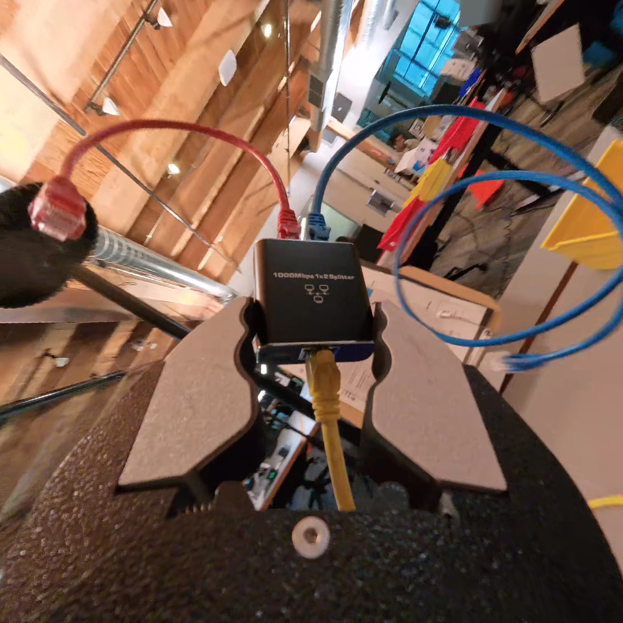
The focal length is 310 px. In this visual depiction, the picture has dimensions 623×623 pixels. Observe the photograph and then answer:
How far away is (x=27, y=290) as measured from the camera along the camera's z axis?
0.940m

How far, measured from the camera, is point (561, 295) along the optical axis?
590 millimetres

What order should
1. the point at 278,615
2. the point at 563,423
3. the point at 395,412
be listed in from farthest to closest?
the point at 563,423 → the point at 395,412 → the point at 278,615

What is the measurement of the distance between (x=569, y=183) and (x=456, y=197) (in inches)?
80.39

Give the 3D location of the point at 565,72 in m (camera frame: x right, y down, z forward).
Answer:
(2.087, -1.952, 2.619)

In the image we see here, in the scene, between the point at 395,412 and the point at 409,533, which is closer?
the point at 409,533

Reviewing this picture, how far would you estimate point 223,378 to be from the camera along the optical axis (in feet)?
0.274

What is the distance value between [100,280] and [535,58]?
3.668 meters

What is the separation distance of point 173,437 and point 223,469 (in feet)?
0.045

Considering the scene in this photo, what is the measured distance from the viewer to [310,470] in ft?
10.917

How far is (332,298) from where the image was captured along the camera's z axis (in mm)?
138

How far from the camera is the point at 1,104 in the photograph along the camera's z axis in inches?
74.51

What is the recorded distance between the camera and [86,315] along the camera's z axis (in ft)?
9.273

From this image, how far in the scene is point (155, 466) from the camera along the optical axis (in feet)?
0.201

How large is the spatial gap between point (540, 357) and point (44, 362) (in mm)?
4940

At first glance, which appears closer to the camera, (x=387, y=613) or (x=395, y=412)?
(x=387, y=613)

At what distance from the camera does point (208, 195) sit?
4441mm

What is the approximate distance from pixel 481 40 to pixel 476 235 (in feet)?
7.653

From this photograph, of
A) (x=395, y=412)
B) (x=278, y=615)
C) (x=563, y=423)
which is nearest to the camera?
(x=278, y=615)

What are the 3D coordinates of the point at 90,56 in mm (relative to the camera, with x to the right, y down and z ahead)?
(-1390, -1590, 2028)

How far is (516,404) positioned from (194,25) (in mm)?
4257

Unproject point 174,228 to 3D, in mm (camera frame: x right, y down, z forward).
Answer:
(-1938, -1137, 4393)

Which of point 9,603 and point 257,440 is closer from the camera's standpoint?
point 9,603
